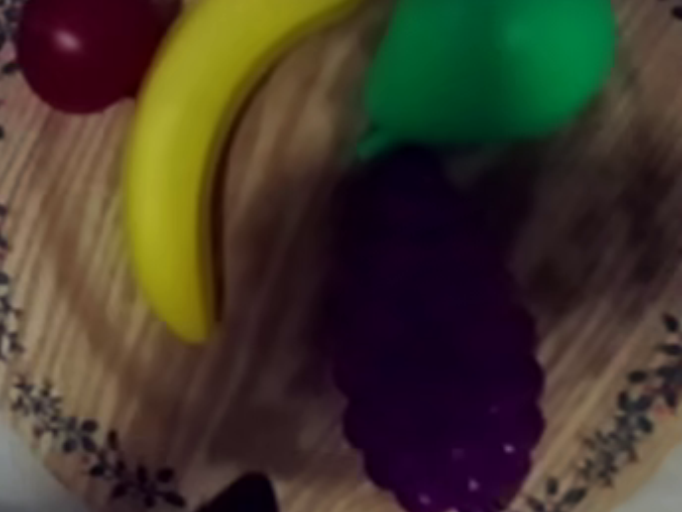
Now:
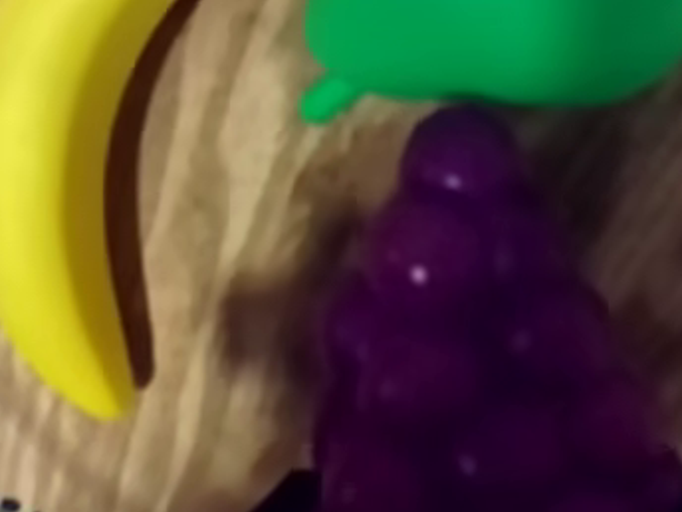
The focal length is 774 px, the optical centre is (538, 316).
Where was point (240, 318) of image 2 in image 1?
[290, 278]
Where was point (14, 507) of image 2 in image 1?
[92, 428]
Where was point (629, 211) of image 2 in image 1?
[541, 208]
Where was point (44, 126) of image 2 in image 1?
[194, 136]
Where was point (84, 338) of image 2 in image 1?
[194, 280]
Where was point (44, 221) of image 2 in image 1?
[185, 197]
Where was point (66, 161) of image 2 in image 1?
[203, 160]
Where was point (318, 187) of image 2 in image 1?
[345, 191]
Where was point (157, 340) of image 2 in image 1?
[228, 293]
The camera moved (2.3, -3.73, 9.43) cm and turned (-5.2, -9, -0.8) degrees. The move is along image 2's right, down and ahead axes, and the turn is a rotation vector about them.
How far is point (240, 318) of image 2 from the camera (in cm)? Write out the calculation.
Same point in image 1: (290, 278)
Lens distortion: too large to triangulate
Depth by eye ~ 16.2 cm
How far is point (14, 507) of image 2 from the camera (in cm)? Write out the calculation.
Same point in image 1: (92, 428)
Lens distortion: too large to triangulate
Depth by eye ~ 17.0 cm
